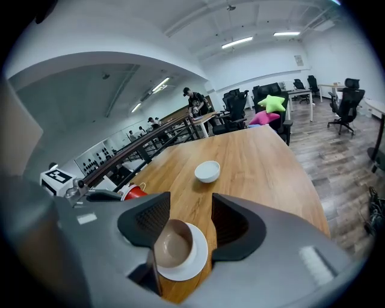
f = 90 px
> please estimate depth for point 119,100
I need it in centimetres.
387.8 cm.
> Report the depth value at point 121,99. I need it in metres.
3.932 m.
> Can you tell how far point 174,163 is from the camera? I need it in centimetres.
61.1 cm.
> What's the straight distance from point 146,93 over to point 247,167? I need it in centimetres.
624.5 cm.
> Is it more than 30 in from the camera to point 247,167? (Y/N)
N.
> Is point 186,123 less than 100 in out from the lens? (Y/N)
Y.
